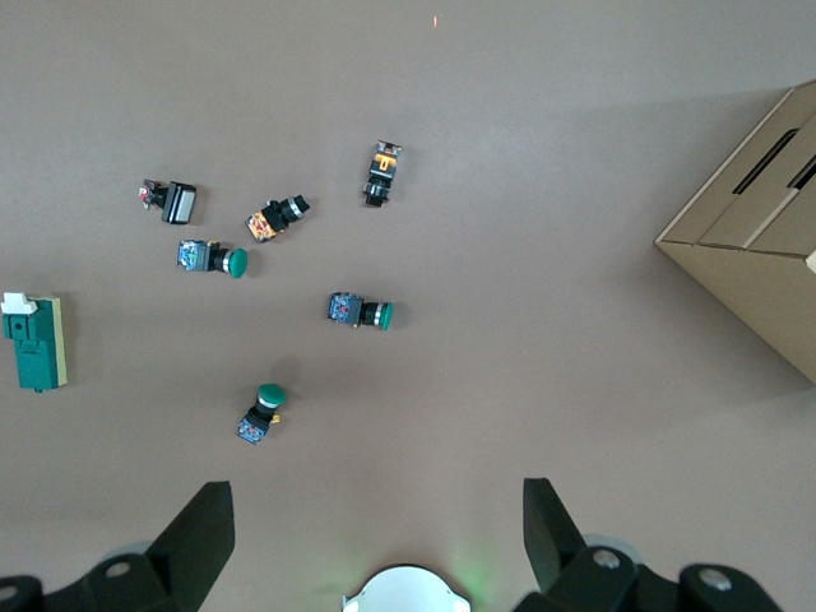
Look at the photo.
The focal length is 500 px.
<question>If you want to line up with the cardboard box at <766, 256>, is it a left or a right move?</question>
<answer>Right</answer>
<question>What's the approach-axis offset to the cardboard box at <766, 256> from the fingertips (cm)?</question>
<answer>About 27.7cm</answer>
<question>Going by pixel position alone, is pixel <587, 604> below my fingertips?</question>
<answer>Yes</answer>
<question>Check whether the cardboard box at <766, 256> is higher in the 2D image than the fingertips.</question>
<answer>Yes</answer>
